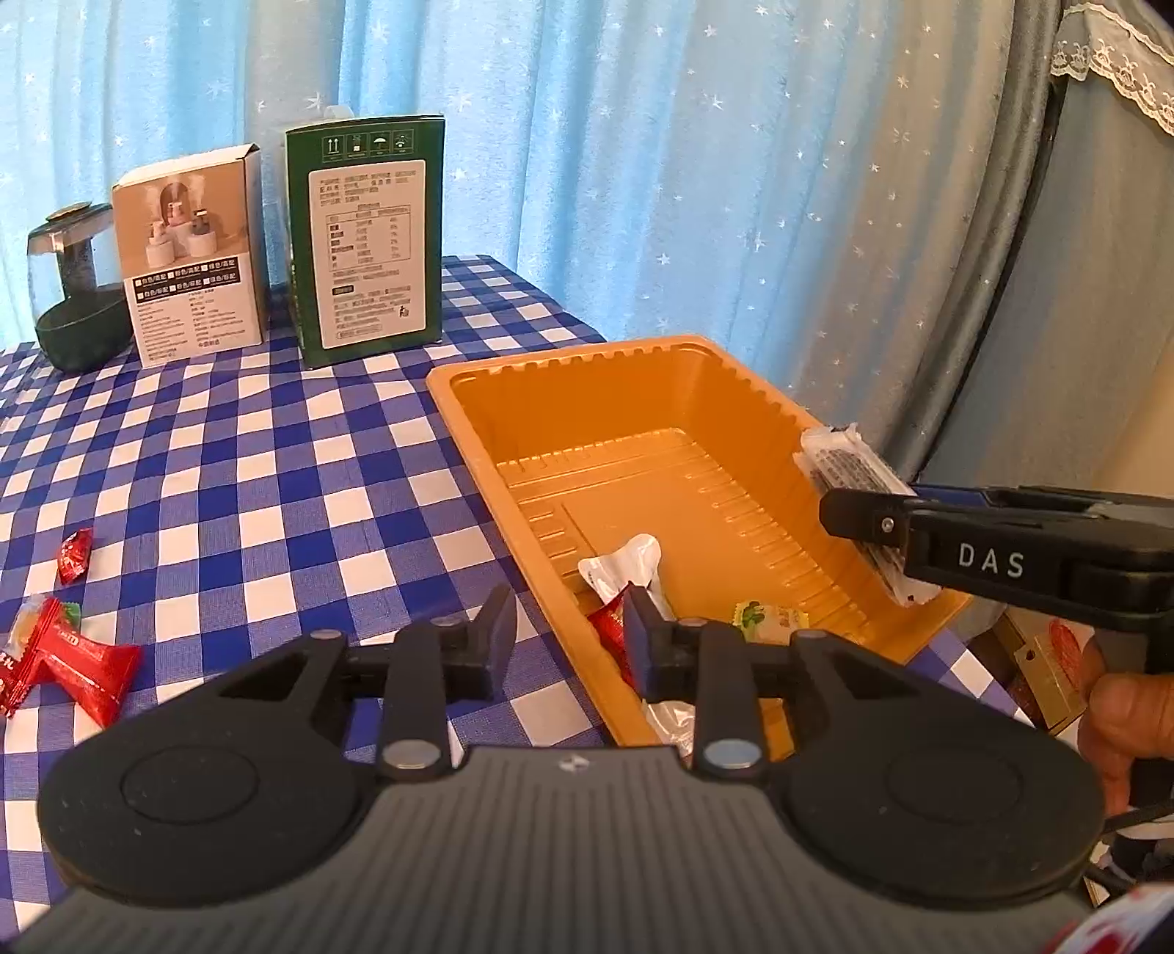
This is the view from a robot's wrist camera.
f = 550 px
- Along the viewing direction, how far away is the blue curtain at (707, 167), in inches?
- 27.7in
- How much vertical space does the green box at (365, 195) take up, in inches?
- 7.5in
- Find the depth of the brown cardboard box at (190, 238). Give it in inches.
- 14.2in
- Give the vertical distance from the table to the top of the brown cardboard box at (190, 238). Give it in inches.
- 6.9in
